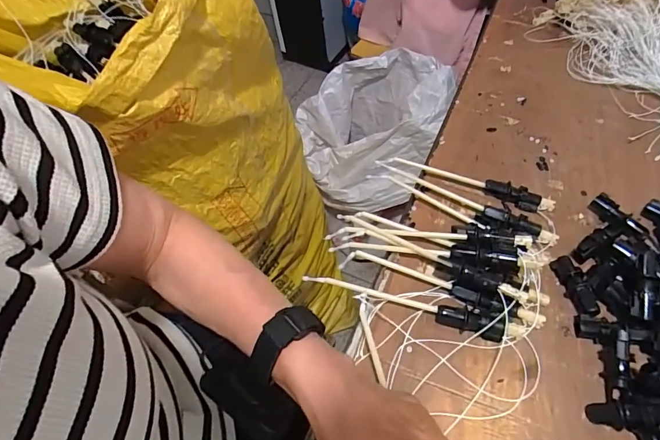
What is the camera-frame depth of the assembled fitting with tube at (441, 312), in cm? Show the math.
Opposite edges: (304, 279), (528, 328)
Real size across the line of sight ≈ 23.3 cm
Size in pixels = √((528 - 304)² + (328 - 279)²) = 229 px
Focal length ≈ 410 px
Distance from the camera = focal length · real size / size in pixels = 410 · 23.3 / 229 = 41.7 cm
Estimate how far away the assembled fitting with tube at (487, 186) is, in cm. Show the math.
Opposite edges: (393, 157), (542, 212)
Real size across the line of sight ≈ 19.6 cm
Size in pixels = √((542 - 393)² + (212 - 157)²) = 159 px
Distance from the camera = focal length · real size / size in pixels = 410 · 19.6 / 159 = 50.5 cm
